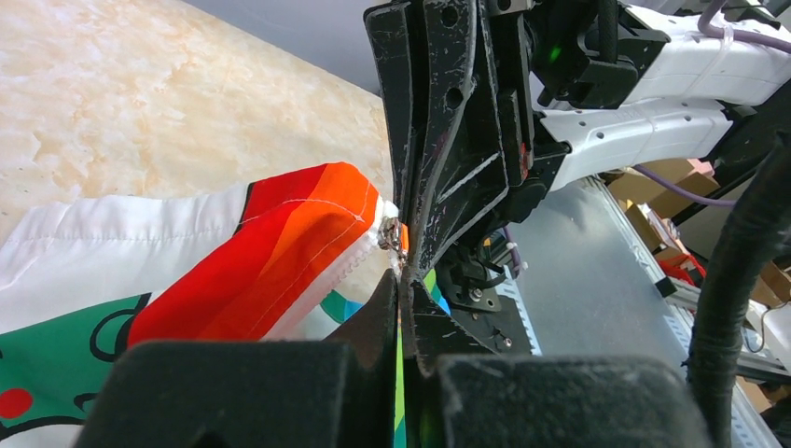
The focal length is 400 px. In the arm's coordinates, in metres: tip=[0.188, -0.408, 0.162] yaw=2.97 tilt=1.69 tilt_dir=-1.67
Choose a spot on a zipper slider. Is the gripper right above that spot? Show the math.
Zipper slider: at (392, 233)
Spot straight below the gripper: (279, 419)
Offset right in the picture: about -0.005 m, ignoring height (the point only appears right of the landing spot because of the viewpoint)
Offset up in the picture: about 0.019 m
Picture right, in the arm's axes = (cos(yaw), sin(yaw)) = (cos(2.97), sin(2.97)) = (-0.985, 0.171)
Picture up, in the arm's axes = (-sin(yaw), cos(yaw)) = (-0.171, -0.985)
Move = offset right * picture right + offset up * picture up = -0.005 * (-0.985, 0.171) + 0.019 * (-0.171, -0.985) = (0.002, -0.020) m
Goal = tip + move = (0.188, -0.408) + (0.002, -0.020) = (0.190, -0.428) m
Length of the move = sqrt(0.002^2 + (-0.020)^2) = 0.02010 m
Lined up (within 0.02 m)? 0.02010 >= 0.02, so no
